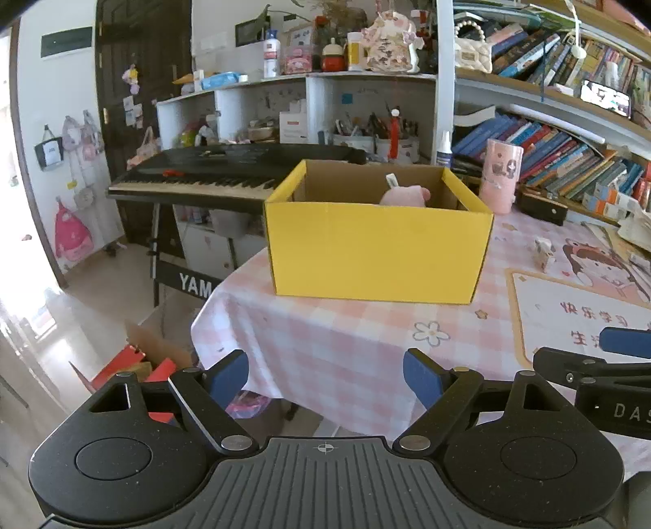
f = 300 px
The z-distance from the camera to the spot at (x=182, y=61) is 112.0 centimetres.
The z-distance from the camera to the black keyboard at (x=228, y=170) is 78.9 centimetres.
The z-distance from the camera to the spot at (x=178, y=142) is 116.7 centimetres.
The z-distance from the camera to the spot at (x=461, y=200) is 35.5 centimetres.
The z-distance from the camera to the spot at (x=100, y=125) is 159.4 centimetres.
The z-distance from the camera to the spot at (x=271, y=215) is 29.9 centimetres.
